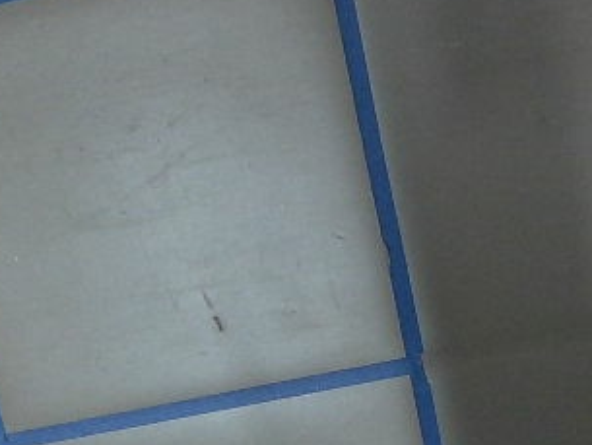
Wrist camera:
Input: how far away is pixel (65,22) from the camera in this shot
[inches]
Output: Pixel (65,22) sits about 18.2 inches away.
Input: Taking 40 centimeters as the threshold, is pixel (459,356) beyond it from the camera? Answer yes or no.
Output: Yes
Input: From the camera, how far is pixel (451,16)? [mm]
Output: About 450 millimeters from the camera.
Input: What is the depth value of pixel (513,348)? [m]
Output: Its depth is about 0.489 meters.
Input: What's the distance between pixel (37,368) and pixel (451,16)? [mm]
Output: roughly 293 millimeters
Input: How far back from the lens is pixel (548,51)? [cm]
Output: It's 45.2 centimeters away.
